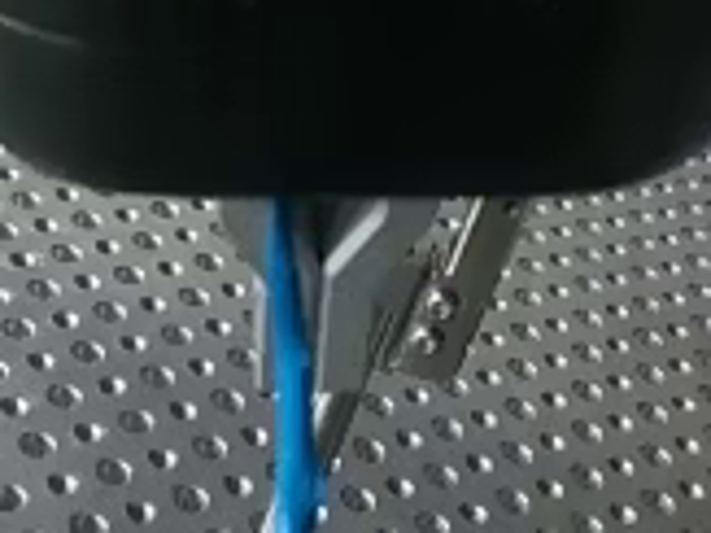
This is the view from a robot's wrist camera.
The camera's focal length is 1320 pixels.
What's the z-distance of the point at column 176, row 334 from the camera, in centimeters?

Roughly 37.3 centimeters

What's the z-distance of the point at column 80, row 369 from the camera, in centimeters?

Roughly 34.5 centimeters

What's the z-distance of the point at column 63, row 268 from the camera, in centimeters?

Roughly 37.9 centimeters

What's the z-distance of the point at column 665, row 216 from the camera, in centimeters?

Roughly 51.6 centimeters

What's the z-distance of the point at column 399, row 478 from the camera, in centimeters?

Roughly 34.9 centimeters

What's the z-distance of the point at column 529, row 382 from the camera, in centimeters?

Roughly 40.2 centimeters

